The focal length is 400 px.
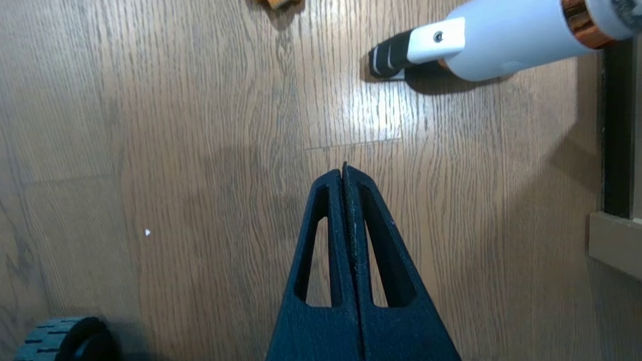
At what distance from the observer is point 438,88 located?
0.509 m

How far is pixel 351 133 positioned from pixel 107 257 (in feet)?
1.208

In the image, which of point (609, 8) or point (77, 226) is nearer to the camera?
point (609, 8)

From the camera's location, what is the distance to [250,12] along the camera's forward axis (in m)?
0.490

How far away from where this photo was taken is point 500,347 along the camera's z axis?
555 millimetres

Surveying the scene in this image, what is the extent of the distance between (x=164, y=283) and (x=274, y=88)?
301 mm

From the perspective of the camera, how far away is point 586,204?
0.532 m

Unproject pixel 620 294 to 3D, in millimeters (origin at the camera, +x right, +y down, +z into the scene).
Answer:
(419, 160, 550)

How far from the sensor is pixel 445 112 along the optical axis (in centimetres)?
51.3

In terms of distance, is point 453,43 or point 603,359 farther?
point 603,359

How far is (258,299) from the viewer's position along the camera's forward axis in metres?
0.529

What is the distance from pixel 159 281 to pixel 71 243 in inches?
5.09

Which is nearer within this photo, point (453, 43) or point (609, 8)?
point (609, 8)

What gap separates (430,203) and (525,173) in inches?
5.19

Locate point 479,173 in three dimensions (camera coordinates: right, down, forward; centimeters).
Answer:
(20.6, -1.0, 52.3)

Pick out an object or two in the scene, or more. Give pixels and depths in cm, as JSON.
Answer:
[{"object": "wooden ledge", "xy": [641, 252], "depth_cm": 44.7}]

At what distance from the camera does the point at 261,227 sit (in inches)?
20.42

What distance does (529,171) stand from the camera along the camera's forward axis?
525mm
